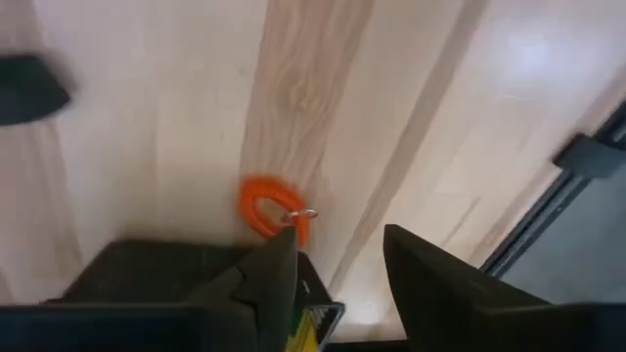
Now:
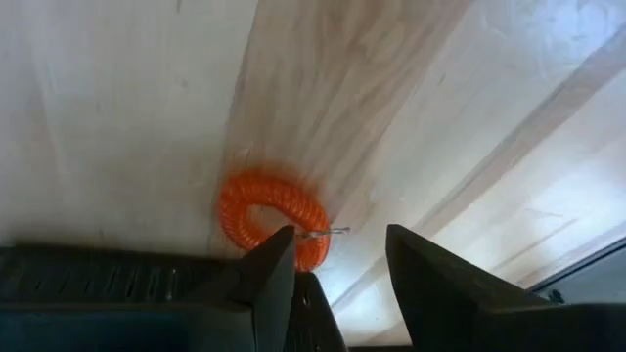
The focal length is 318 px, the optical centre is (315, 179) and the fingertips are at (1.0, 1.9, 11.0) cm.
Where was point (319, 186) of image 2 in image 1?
[296, 185]
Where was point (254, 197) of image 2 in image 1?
[258, 193]
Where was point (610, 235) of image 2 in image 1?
[513, 211]
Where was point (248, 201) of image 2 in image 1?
[255, 196]
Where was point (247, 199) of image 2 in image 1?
[255, 195]
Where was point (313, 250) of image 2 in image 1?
[299, 226]
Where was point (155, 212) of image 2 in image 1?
[201, 211]
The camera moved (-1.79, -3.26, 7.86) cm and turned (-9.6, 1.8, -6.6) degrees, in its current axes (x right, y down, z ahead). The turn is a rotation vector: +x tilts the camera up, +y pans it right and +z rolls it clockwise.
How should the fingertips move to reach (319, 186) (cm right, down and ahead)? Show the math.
Same point in image 1: (296, 185)
Lens distortion: small
With the camera's turn undone = (296, 185) rotated by (9.6, -1.8, 6.6) degrees = (288, 129)
Disparity in y = 129 - 186 = -57 px
Pixels from centre = 129 - 179 = -50 px
Depth = (focal length * move down - pixels from centre * move ahead) / disparity = (318 * (-3.26) - (-50) * 7.86) / (-57) = (-1036.68 - (-393)) / (-57) = -643.68 / (-57) = 11.3 cm
Right of the camera = (x - centre x) * depth / focal length = (319 - 315) * 11.3 / 318 = 0.1 cm
Down from the camera = (y - centre y) * depth / focal length = (186 - 179) * 11.3 / 318 = 0.2 cm
Offset = (right, down, depth) - fingertips = (0.1, 0.2, 11.3) - (1.0, 1.9, 11.0) = (-0.9, -1.7, 0.3) cm
Between the fingers? maybe
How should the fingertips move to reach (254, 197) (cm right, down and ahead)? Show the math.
Same point in image 1: (258, 193)
Lens distortion: small
With the camera's turn undone = (258, 193) rotated by (9.6, -1.8, 6.6) degrees = (249, 132)
Disparity in y = 132 - 197 = -65 px
Pixels from centre = 132 - 179 = -47 px
Depth = (focal length * move down - pixels from centre * move ahead) / disparity = (318 * (-3.26) - (-47) * 7.86) / (-65) = (-1036.68 - (-369.42)) / (-65) = -667.26 / (-65) = 10.3 cm
Right of the camera = (x - centre x) * depth / focal length = (254 - 315) * 10.3 / 318 = -2.0 cm
Down from the camera = (y - centre y) * depth / focal length = (197 - 179) * 10.3 / 318 = 0.6 cm
Offset = (right, down, depth) - fingertips = (-2.0, 0.6, 10.3) - (1.0, 1.9, 11.0) = (-3.0, -1.3, -0.7) cm
Between the fingers? maybe
